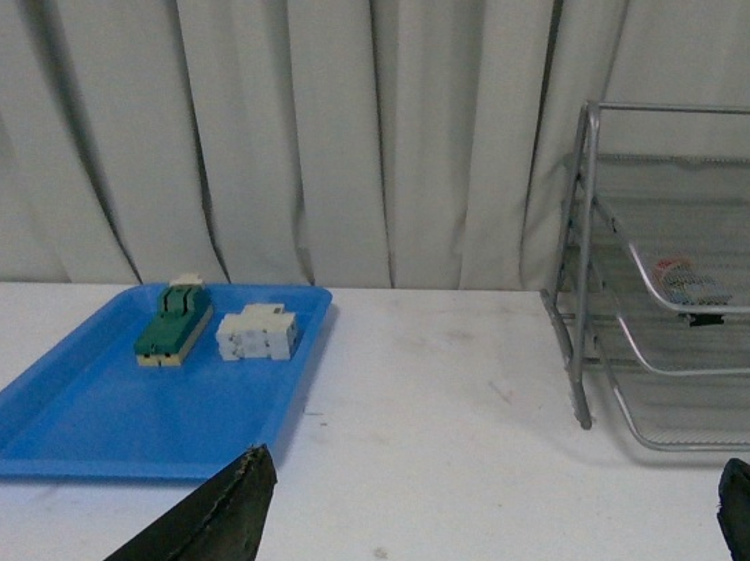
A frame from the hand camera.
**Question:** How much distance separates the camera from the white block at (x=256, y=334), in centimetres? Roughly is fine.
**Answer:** 58

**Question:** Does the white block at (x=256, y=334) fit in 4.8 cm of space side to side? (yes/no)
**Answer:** No.

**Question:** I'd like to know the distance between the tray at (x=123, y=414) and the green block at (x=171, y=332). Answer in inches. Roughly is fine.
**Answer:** 4

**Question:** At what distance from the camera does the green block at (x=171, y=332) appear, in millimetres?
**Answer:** 585

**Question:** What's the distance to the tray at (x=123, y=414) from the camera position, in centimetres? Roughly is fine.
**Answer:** 52

